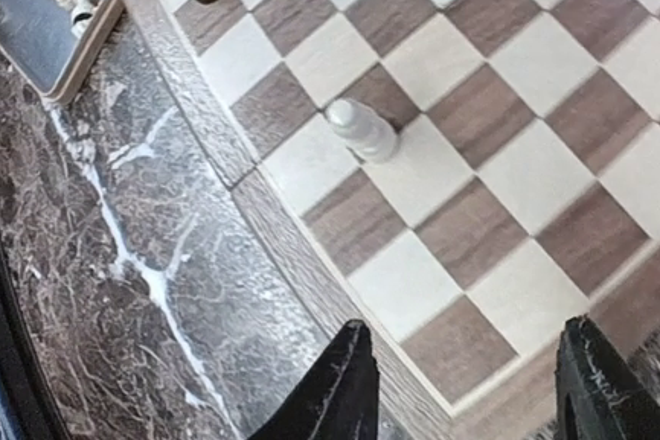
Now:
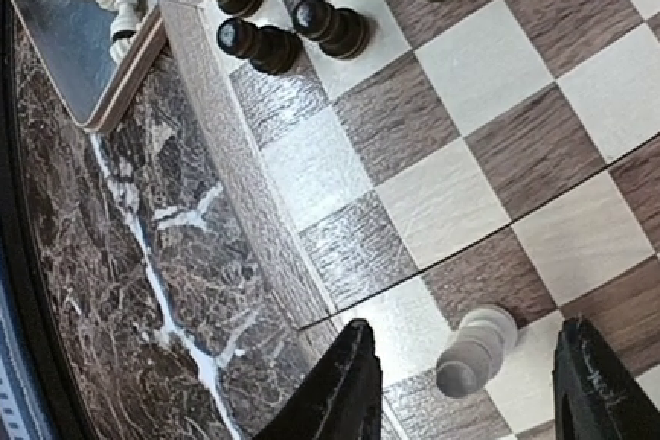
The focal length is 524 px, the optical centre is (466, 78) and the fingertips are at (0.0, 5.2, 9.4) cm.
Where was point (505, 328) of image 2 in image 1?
[387, 134]
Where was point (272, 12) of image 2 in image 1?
out of view
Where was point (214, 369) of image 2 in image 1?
[163, 282]
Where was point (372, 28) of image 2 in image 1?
out of view
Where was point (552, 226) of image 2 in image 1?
[408, 55]
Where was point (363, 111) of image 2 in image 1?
[272, 12]
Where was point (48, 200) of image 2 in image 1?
[9, 181]
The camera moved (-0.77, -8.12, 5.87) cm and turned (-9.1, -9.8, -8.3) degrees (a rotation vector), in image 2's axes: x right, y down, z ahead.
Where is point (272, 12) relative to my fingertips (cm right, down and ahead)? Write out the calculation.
Match in image 1: out of view, so can't triangulate
Depth: about 16.8 cm
Right of the camera: about -6.6 cm
Down from the camera: about -2.2 cm
Offset = (right, down, depth) - fingertips = (-6.6, -2.2, 16.8) - (0.0, 5.2, 9.4) = (-6.6, -7.4, 7.4) cm
Would closing now pinch that exact spot? no
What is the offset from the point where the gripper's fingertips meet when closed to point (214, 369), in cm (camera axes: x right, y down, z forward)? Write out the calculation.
Match in image 1: (163, 282)
Lens distortion: too large to triangulate
Depth: about 18.1 cm
Right of the camera: about -10.7 cm
Down from the camera: about 12.4 cm
Offset = (right, down, depth) - fingertips = (-10.7, 12.4, 18.1) - (0.0, 5.2, 9.4) = (-10.7, 7.2, 8.7) cm
Would closing now pinch that exact spot? no
